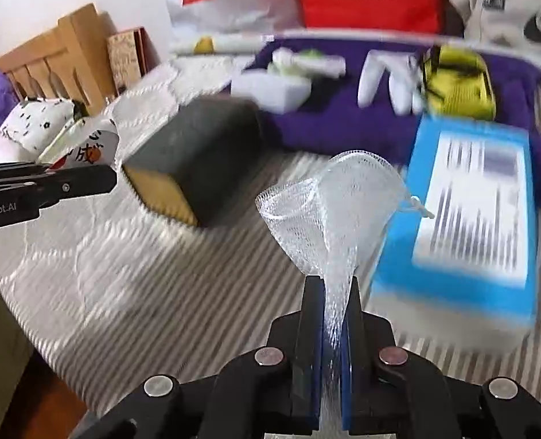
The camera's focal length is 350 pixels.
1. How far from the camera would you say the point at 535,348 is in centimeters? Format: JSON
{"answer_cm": 16.7}
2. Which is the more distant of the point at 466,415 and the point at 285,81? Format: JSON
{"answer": "point at 285,81"}
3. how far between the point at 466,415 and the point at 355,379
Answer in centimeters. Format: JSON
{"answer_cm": 2.7}
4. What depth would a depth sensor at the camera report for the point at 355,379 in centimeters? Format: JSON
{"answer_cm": 7.3}
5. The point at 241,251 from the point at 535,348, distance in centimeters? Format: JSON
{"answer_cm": 22.6}
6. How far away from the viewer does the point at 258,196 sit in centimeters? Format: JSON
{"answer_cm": 31.9}
